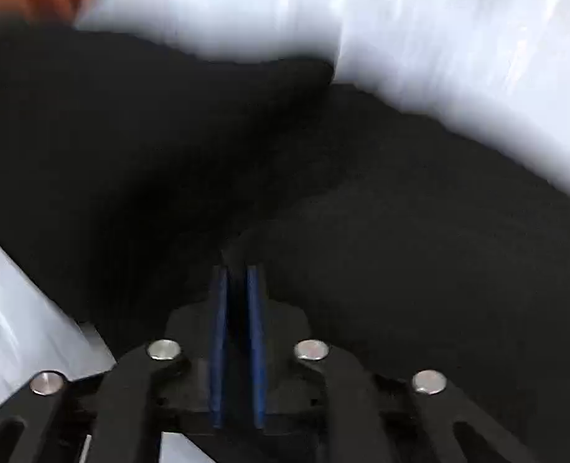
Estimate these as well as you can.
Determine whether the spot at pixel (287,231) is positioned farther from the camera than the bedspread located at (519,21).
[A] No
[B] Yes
A
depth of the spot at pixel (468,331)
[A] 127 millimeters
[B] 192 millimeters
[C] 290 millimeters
A
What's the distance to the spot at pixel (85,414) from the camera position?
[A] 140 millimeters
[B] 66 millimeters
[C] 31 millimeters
B
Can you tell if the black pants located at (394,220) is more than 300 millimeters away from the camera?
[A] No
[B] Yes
A
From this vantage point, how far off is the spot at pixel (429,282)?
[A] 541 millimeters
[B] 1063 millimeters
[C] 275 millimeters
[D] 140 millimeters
D
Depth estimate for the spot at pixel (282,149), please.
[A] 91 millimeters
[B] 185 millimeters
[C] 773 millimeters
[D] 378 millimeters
B
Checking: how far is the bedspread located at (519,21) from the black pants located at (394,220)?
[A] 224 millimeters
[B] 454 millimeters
A
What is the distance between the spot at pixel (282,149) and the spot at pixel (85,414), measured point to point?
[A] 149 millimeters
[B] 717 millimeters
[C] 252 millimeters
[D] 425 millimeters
A
